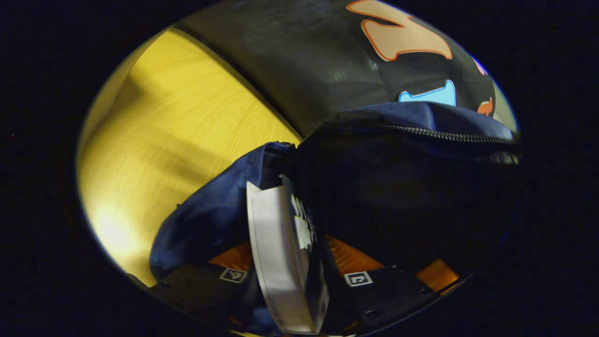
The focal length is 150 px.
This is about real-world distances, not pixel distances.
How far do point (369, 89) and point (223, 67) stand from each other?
380 mm

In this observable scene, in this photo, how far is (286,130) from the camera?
1.403 feet

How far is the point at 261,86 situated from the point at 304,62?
0.139 meters

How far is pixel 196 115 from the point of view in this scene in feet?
0.562

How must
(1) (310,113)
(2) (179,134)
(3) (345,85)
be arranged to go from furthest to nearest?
(1) (310,113) > (3) (345,85) > (2) (179,134)

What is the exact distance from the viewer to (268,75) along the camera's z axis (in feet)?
0.963

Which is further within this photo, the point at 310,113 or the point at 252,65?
the point at 310,113

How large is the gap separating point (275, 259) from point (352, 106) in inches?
16.37

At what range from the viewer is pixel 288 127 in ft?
1.475

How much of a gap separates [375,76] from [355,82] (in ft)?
0.191

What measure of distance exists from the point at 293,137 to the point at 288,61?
260 millimetres

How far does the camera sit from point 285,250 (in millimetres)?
75

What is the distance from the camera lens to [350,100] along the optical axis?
340 mm

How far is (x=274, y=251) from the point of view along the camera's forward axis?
0.247ft

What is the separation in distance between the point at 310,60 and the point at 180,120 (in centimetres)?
29.7

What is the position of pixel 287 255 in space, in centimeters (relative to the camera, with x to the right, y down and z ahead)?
(-0.7, 5.5, 7.3)

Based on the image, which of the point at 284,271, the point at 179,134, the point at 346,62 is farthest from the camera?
the point at 346,62

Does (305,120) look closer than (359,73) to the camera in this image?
No

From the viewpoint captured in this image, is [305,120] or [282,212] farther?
[305,120]

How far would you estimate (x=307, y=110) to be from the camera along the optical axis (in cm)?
38.6

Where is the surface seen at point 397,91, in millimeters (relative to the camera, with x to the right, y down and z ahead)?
(265, -248, 287)

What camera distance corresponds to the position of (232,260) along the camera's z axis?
0.074 m

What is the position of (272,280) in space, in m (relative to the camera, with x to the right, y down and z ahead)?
(-0.016, 0.072, 0.065)
